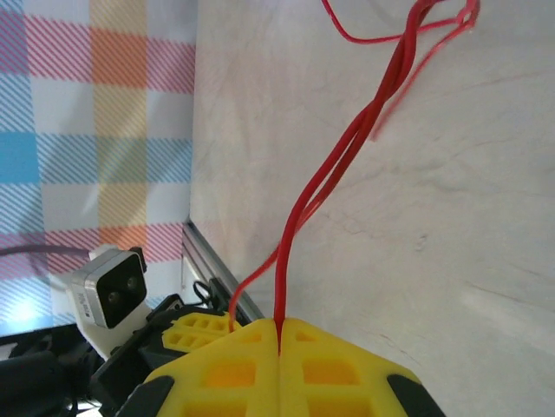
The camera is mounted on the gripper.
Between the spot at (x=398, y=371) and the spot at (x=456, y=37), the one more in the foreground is the spot at (x=398, y=371).
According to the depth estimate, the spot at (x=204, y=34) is 21 inches from the camera.
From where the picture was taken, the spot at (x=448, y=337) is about 7 inches away.
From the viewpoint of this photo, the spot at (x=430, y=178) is 8 inches away.
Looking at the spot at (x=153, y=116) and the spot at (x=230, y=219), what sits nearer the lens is the spot at (x=230, y=219).
